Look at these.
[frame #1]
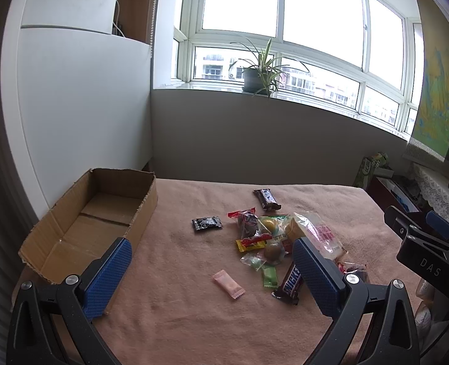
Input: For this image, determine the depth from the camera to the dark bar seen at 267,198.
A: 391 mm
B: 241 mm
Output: A
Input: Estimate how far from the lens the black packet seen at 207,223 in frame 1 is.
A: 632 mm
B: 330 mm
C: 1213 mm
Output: B
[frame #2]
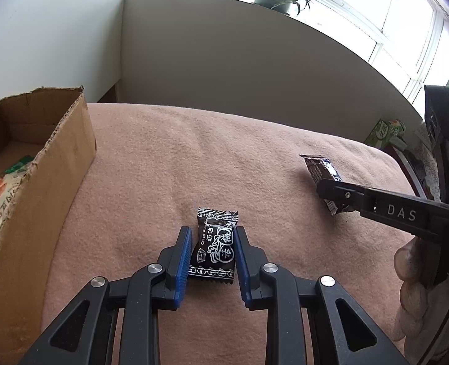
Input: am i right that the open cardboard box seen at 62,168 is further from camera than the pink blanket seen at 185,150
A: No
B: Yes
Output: A
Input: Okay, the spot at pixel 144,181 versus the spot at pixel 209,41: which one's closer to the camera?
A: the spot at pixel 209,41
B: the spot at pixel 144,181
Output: B
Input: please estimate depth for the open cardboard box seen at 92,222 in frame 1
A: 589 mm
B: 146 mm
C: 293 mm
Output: C
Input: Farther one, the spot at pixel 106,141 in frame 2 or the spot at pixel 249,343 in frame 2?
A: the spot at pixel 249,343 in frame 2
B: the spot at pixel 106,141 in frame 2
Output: B
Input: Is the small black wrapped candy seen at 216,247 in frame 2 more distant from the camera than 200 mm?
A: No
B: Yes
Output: A
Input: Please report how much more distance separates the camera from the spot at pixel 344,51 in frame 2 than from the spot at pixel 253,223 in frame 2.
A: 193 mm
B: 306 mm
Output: B
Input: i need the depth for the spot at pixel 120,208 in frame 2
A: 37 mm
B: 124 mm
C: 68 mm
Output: B
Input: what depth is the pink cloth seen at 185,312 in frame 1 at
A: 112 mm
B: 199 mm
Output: B
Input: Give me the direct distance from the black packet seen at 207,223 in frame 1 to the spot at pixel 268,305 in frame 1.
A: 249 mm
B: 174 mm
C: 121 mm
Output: B
